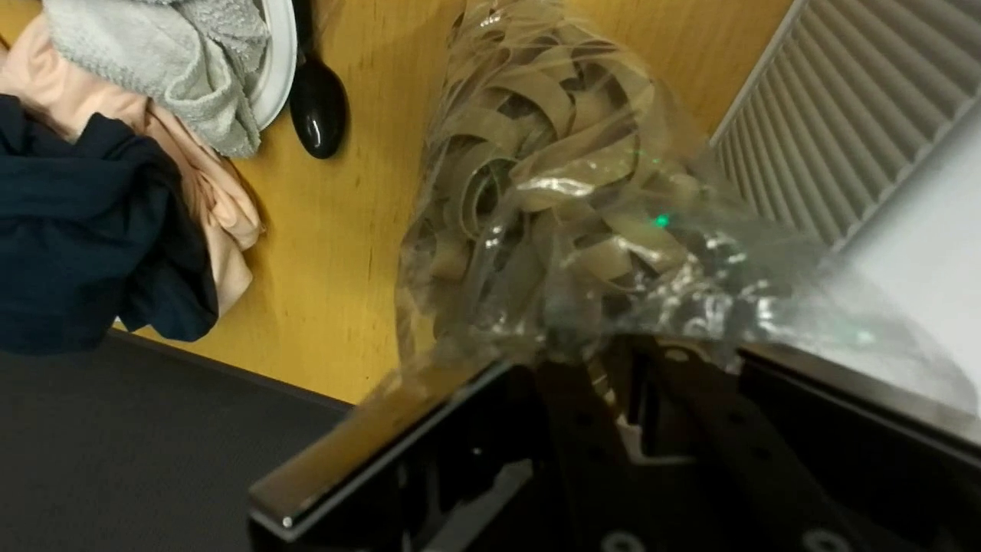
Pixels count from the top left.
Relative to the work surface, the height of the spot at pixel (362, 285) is 0.000 m.
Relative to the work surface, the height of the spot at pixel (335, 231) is 0.000 m.
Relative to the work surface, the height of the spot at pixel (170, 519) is 0.137 m.
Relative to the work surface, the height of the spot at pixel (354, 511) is 0.266 m.
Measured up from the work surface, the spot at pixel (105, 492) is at 0.136 m.
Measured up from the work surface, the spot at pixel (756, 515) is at 0.258 m.
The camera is 0.306 m above the work surface.
